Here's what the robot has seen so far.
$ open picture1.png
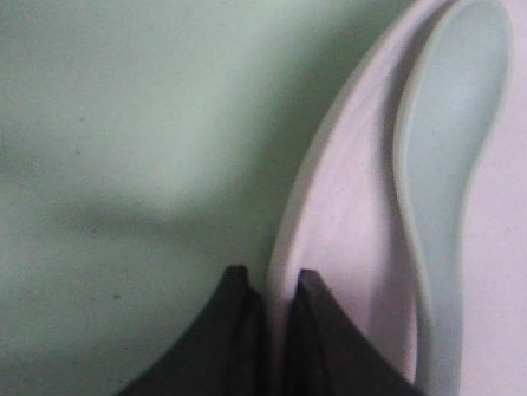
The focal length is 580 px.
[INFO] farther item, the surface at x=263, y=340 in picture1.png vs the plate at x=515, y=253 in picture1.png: The plate at x=515, y=253 in picture1.png
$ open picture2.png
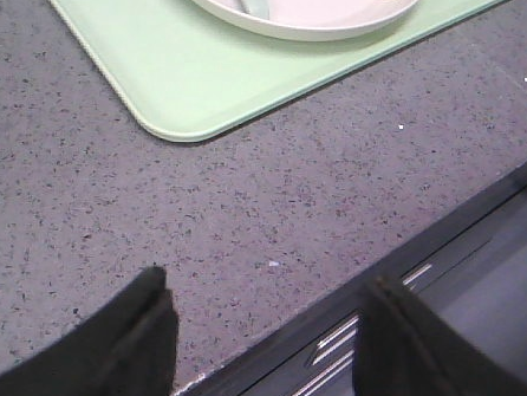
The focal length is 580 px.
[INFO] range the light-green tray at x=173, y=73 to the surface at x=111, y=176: 0.086 m
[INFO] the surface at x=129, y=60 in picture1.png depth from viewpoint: 0.125 m
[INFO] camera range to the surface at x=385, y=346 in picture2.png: 0.104 m
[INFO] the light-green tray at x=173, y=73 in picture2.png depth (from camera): 0.380 m
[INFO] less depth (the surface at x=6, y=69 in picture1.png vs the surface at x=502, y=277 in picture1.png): The surface at x=6, y=69 in picture1.png
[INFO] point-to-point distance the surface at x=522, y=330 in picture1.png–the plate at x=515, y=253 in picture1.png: 0.025 m
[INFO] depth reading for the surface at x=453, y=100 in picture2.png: 0.403 m
